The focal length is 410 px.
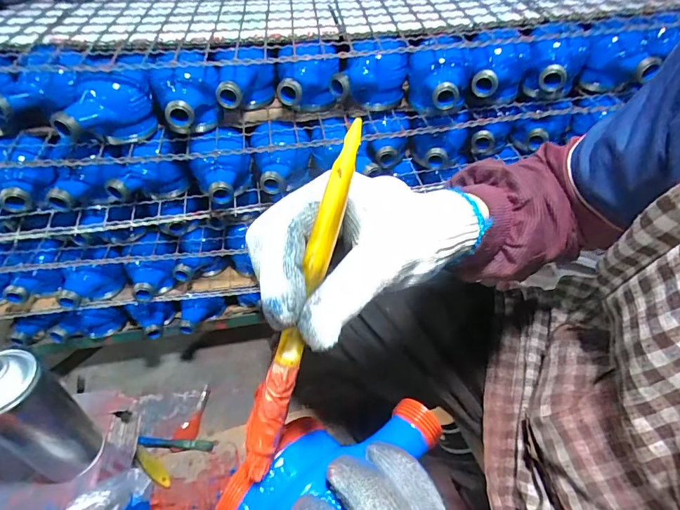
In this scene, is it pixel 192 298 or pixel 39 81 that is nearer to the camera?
pixel 39 81

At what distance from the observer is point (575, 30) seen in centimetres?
53.1

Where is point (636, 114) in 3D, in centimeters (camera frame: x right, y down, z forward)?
(20.6, -9.8, 28.5)

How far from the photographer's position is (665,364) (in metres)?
0.25

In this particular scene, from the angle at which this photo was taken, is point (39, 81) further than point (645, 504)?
Yes

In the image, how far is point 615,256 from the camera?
0.979 ft

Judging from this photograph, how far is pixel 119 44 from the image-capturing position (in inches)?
20.37

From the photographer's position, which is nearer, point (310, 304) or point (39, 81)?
point (310, 304)

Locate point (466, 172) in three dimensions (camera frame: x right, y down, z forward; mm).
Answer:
(98, -64, 319)

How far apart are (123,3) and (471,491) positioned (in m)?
0.92

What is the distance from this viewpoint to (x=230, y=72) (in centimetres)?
49.8

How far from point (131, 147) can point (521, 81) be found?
0.55 metres

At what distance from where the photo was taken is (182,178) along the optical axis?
598 mm

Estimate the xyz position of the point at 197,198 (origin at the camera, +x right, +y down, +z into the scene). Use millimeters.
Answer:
(-214, -85, 615)

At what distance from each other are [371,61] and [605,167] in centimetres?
34.0

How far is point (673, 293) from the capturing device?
0.784ft

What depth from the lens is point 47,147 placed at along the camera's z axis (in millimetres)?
529

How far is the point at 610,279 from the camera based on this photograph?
1.053 ft

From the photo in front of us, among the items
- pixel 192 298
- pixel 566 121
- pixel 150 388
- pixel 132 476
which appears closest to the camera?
pixel 132 476

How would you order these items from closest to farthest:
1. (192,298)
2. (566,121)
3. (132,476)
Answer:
(132,476) → (566,121) → (192,298)

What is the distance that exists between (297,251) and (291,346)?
0.148ft

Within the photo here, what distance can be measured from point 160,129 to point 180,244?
0.20 meters

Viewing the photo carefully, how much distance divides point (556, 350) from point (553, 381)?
0.04 m
